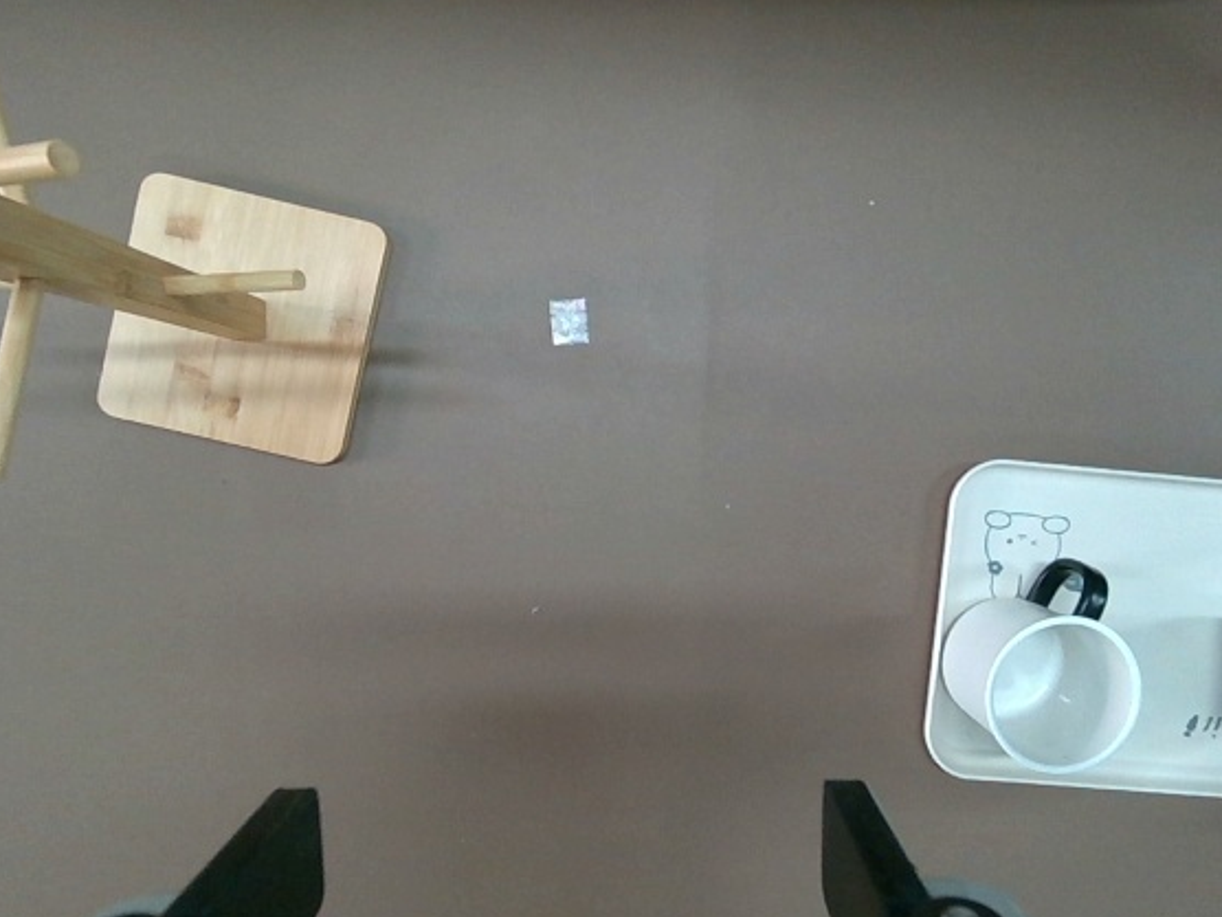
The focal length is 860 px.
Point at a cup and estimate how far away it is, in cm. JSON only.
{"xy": [1051, 680], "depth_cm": 58.8}
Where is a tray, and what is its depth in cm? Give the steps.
Position in the image: (1198, 555)
Opposite edges: (1123, 788), (1146, 474)
Span in pixels = √((1146 - 1123)² + (788 - 474)²) = 315 px
Physical span ≈ 22.0 cm
Distance = focal length · physical span / span in pixels = 860 · 22.0 / 315 = 60.1 cm
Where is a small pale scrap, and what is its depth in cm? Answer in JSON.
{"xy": [568, 313], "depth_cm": 56.7}
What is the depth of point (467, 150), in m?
0.559
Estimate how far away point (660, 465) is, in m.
0.574
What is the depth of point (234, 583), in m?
0.568
